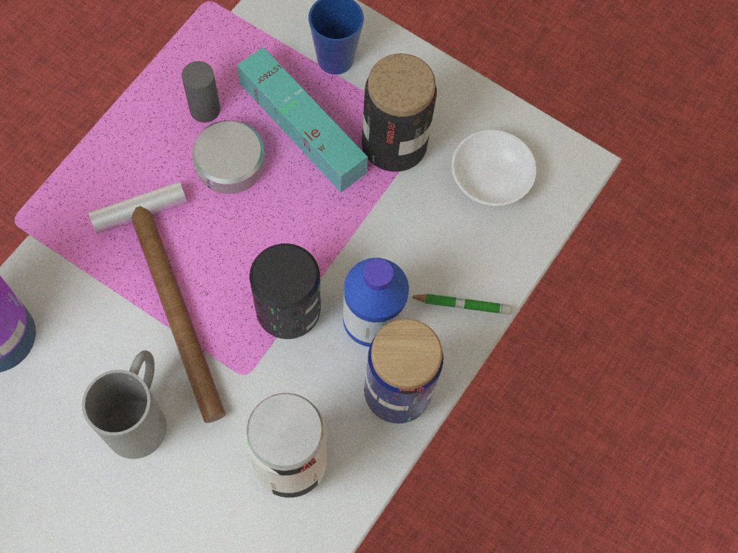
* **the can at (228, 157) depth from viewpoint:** 4.0 ft
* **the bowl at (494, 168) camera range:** 4.2 ft
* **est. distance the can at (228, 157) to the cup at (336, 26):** 0.7 ft
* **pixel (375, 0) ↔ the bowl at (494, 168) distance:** 3.9 ft
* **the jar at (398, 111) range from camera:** 3.7 ft
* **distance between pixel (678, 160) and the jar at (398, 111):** 4.1 ft
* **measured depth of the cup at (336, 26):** 4.2 ft
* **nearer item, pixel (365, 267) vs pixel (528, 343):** pixel (365, 267)
